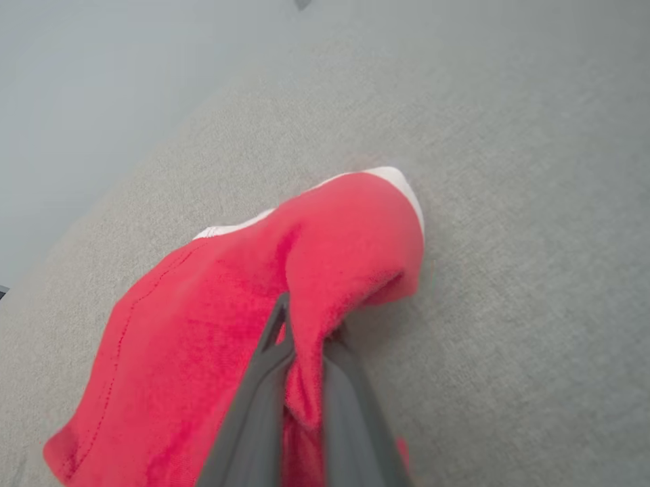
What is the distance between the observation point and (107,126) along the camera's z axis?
617 millimetres

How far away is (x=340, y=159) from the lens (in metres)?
0.21

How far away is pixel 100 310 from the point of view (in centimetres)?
25.9

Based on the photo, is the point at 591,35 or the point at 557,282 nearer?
the point at 557,282

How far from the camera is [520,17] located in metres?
0.20

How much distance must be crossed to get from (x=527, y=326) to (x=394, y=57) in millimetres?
202

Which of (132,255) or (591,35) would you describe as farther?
(132,255)

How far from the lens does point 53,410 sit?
0.22 metres

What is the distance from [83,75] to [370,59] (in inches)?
21.77

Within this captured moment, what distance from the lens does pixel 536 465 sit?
0.327ft

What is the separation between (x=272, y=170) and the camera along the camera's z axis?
24.2 cm

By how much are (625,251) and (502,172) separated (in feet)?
0.18

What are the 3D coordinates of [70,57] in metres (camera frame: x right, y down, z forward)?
(-0.418, -0.306, 0.530)

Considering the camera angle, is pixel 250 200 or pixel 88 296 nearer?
pixel 250 200

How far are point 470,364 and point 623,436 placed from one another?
1.78 inches

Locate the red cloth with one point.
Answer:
[192, 338]

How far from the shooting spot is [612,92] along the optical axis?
0.15 m

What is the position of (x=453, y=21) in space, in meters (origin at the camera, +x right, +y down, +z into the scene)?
(0.083, -0.145, 0.233)
